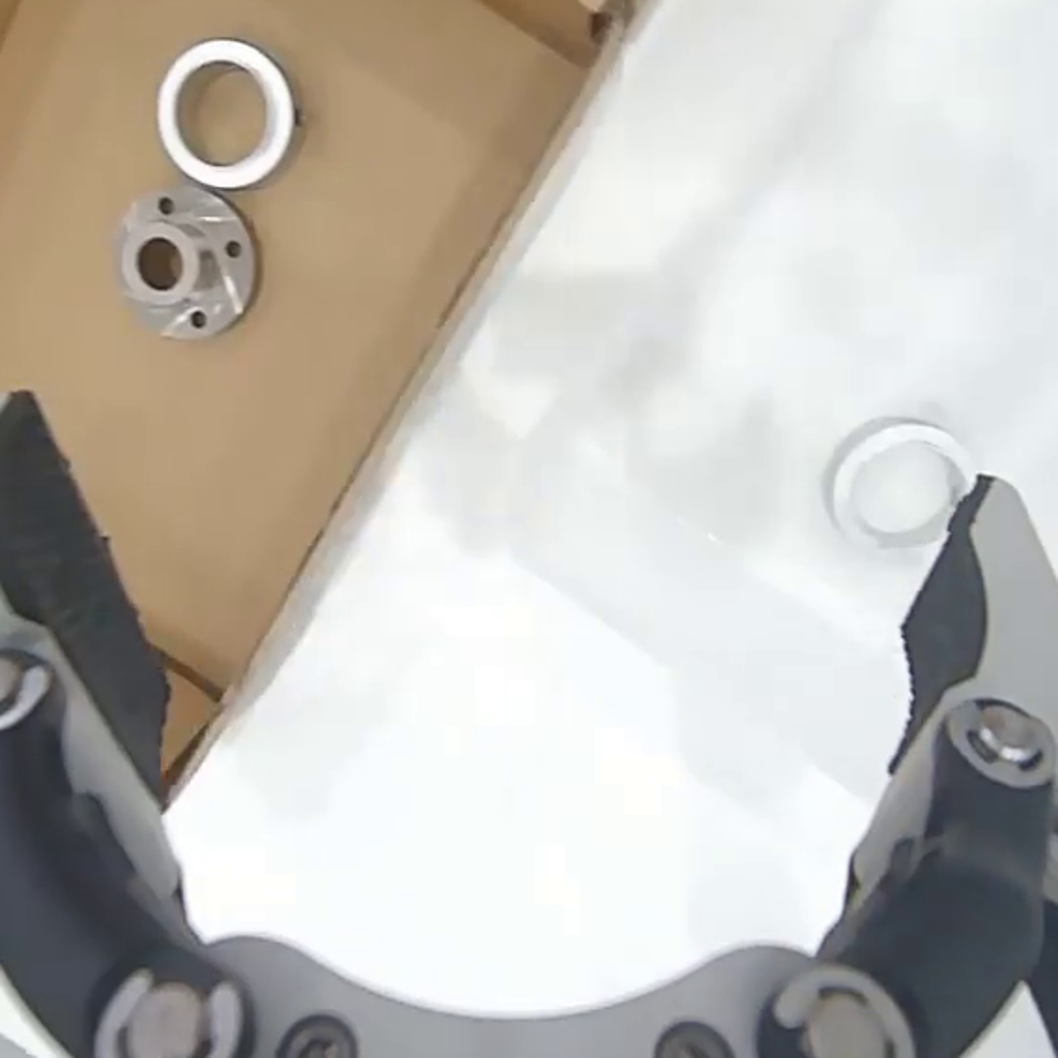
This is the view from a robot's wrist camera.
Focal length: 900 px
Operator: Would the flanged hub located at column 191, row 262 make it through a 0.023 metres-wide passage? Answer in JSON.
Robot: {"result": false}
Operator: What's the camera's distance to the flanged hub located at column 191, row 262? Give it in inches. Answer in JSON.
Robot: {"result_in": 12}
